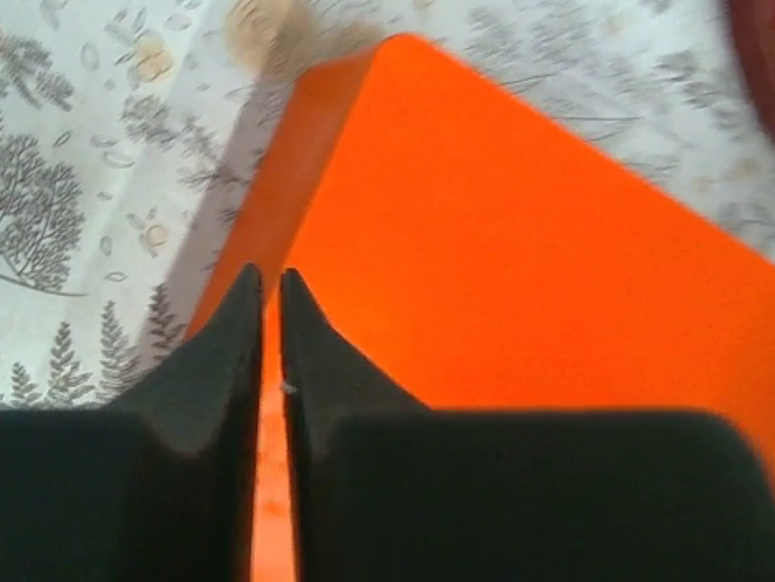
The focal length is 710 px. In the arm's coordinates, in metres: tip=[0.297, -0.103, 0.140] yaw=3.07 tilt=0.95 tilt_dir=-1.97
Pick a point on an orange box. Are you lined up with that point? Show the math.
Orange box: pixel (526, 283)
Where the gripper would land if lowered vertically: (134, 245)
Gap right in the picture ≈ 0.127 m
Gap up in the picture ≈ -0.013 m
Picture right, in the arm's axes = (cos(yaw), sin(yaw)) = (cos(3.07), sin(3.07)) = (-0.997, 0.072)
Picture up, in the arm's axes = (-sin(yaw), cos(yaw)) = (-0.072, -0.997)
Move = gap right · picture right + gap up · picture up = 0.127 · (-0.997, 0.072) + (-0.013) · (-0.072, -0.997) = (-0.126, 0.022) m
Goal = tip + move = (0.297, -0.103) + (-0.126, 0.022) = (0.171, -0.081) m
Distance to move = √((-0.126)² + 0.022²) = 0.128 m
Lined up (within 0.02 m)? 0.128 ≥ 0.02, so no
